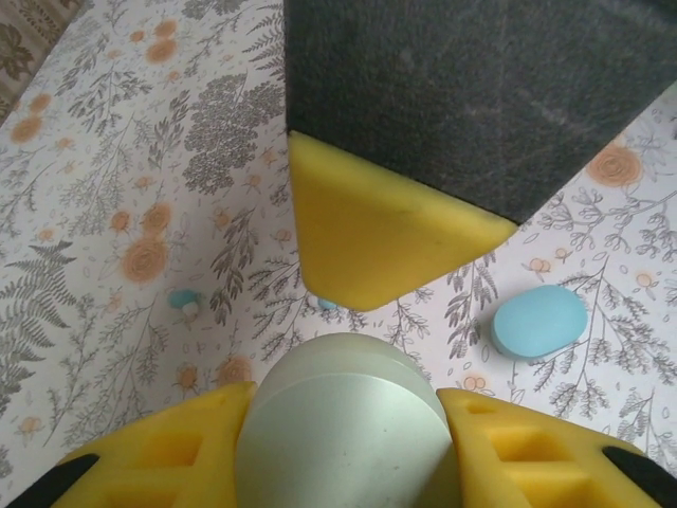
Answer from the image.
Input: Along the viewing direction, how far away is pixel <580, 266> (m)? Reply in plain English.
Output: The distance from the camera to pixel <580, 266> is 0.295 m.
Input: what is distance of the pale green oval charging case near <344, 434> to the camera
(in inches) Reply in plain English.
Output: From the lens, the pale green oval charging case near <344, 434> is about 2.5 in away.
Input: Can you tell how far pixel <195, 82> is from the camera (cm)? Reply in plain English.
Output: The depth of pixel <195, 82> is 45.7 cm.
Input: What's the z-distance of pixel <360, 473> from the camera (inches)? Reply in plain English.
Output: The depth of pixel <360, 473> is 2.5 in.
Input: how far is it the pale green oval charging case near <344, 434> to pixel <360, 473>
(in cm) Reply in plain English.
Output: The pale green oval charging case near <344, 434> and pixel <360, 473> sit about 0.6 cm from each other.
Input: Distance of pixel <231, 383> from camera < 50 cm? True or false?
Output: true
